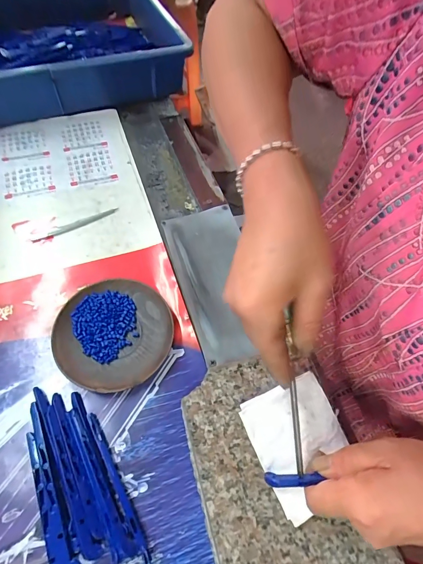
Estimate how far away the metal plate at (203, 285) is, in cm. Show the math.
Endpoints: (196, 212), (236, 360)
Real size: about 17.7 cm
Size in pixels = sqrt((236 - 196)^2 + (360 - 212)^2) = 153 px
Focal length: about 320 px
Depth = focal length * real size / size in pixels = 320 * 17.7 / 153 = 37.0 cm
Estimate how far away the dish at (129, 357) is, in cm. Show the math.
Endpoints: (50, 336), (173, 335)
Real size: about 12.5 cm
Size in pixels = sqrt((173 - 50)^2 + (336 - 335)^2) = 123 px
Depth = focal length * real size / size in pixels = 320 * 12.5 / 123 = 32.5 cm
